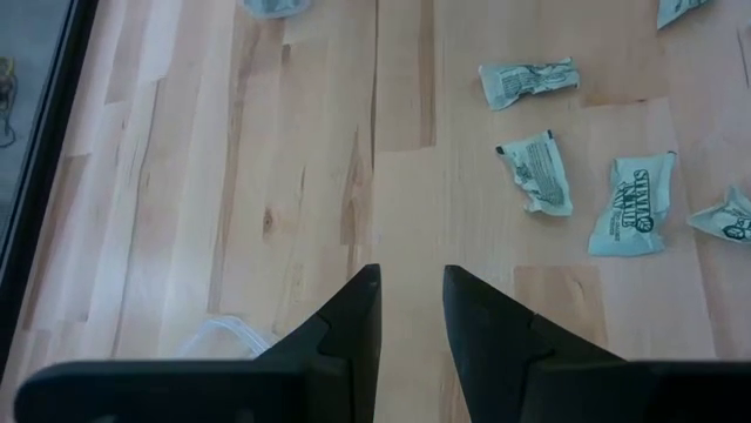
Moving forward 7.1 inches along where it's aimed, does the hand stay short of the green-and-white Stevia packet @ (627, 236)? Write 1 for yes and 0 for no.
0
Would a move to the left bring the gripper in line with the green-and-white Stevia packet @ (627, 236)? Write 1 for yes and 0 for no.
0
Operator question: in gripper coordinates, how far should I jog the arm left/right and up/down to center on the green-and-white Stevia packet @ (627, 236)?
right: 4.6 inches, down: 0.8 inches
